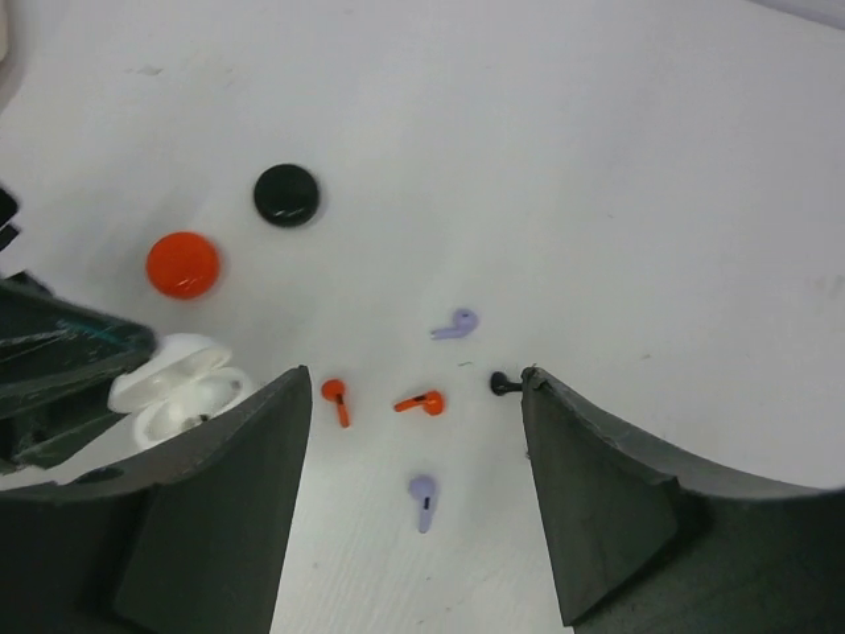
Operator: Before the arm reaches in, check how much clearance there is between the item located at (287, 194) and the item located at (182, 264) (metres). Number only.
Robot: 0.04
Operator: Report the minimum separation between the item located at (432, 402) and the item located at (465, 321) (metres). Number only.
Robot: 0.04
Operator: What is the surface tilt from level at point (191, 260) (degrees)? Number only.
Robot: 6
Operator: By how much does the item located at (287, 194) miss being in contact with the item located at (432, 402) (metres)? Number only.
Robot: 0.14
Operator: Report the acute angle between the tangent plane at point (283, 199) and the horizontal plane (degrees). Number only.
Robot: 2
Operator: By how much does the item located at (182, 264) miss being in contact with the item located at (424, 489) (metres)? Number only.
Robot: 0.19
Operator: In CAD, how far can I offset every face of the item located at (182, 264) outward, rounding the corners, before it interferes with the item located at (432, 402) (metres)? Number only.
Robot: 0.15
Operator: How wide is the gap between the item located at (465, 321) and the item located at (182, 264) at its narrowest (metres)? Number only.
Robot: 0.15
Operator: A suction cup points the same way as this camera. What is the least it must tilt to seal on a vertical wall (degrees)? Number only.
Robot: 74
